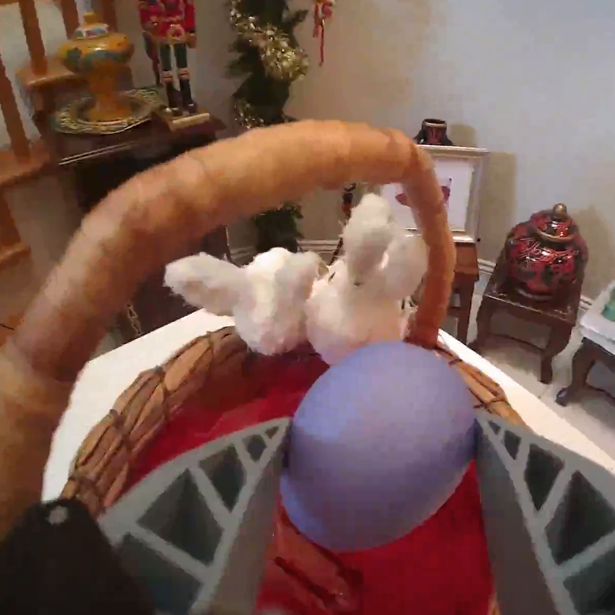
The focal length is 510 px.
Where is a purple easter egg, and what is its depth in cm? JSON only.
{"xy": [381, 448], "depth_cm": 10.2}
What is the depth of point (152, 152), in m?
1.06
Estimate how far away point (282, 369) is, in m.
0.28
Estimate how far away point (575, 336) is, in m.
1.35
